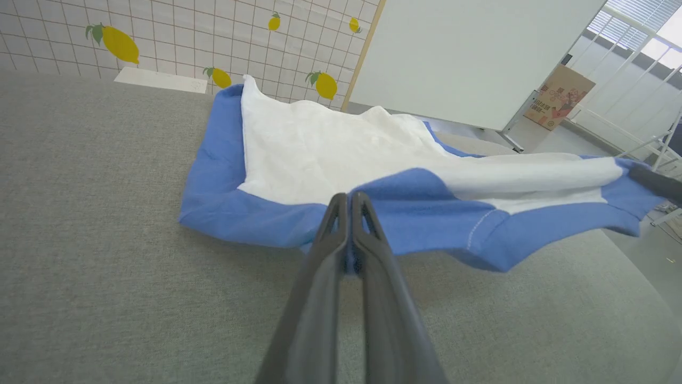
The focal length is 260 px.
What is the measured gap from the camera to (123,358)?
0.14 m

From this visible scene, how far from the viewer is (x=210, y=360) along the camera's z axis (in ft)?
0.51

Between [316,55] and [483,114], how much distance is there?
1063mm

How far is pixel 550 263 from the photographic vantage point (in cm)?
32.5

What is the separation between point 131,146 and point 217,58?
0.64 meters

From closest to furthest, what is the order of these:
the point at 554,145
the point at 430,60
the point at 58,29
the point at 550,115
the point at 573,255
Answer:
the point at 573,255 < the point at 58,29 < the point at 430,60 < the point at 554,145 < the point at 550,115

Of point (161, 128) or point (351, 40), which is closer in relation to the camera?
point (161, 128)

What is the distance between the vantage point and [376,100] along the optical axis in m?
1.19

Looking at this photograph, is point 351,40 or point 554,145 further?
point 554,145

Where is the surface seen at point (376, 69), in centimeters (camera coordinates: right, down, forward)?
(15.8, -47.3, 108.9)

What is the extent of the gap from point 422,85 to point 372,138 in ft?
3.13

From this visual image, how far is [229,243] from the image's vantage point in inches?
8.21

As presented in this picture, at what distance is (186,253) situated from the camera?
0.19 metres

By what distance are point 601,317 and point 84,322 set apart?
489mm

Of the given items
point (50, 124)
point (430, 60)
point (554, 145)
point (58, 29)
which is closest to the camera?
point (50, 124)

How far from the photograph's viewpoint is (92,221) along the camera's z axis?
188mm

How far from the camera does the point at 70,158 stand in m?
0.22

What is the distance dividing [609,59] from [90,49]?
381.2cm

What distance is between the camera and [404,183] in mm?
120

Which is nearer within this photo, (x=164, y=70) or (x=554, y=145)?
(x=164, y=70)

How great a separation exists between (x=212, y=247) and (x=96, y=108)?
8.95 inches

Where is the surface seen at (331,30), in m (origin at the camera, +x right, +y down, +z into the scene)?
(-0.023, -0.463, 0.787)

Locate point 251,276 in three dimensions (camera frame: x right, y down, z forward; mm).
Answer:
(-66, 71, 196)
